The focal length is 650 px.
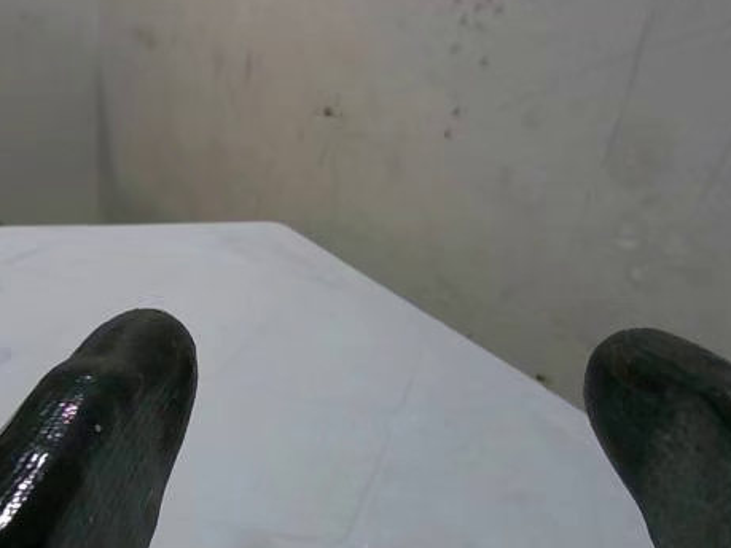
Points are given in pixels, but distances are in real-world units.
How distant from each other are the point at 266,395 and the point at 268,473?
0.243 ft

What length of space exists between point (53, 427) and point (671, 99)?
0.527 metres

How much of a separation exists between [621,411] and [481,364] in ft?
1.298

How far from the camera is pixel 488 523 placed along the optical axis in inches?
12.19

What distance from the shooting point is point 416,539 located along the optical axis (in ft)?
0.957

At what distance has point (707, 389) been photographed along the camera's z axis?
76 mm

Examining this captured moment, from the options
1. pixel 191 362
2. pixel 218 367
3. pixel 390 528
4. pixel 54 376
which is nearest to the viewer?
pixel 54 376

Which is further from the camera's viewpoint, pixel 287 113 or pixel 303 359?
pixel 287 113

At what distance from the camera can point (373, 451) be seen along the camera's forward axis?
0.350 metres

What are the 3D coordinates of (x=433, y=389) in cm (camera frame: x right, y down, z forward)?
(4.5, 7.8, 43.0)

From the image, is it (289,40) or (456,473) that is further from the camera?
(289,40)

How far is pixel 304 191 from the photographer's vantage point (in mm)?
856

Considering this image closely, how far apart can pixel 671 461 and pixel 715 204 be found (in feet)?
1.499

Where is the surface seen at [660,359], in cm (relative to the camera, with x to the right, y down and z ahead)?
(4.0, 1.2, 8.8)

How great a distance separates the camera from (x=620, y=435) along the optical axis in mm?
93

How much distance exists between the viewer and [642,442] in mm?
87

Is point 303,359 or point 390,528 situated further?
point 303,359

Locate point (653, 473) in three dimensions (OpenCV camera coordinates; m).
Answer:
(0.038, 0.027, 0.085)

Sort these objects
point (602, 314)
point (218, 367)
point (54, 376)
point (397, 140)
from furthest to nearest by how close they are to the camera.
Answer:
1. point (397, 140)
2. point (602, 314)
3. point (218, 367)
4. point (54, 376)

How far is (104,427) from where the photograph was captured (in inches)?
2.63

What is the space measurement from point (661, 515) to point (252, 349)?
375 mm

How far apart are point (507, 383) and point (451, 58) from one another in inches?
14.60

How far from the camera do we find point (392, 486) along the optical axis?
324 mm
